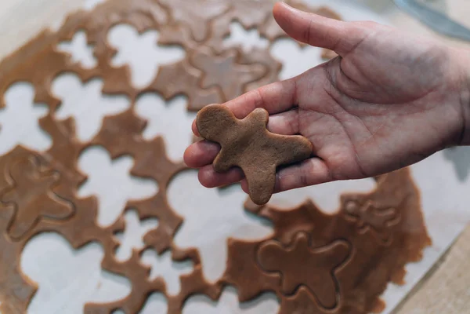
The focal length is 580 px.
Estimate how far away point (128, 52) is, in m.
0.477
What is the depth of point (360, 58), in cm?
35.4
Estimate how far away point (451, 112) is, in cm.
34.7
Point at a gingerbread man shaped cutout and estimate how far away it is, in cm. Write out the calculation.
Position in the image: (251, 147)
Opposite edges: (197, 113), (296, 162)
Span in the image = √((296 − 197)² + (162 − 113)²) = 110 px
True span ≈ 6.8 cm
Distance = focal length × true span ÷ span in the image = 580 × 6.8 ÷ 110 = 35.9 cm
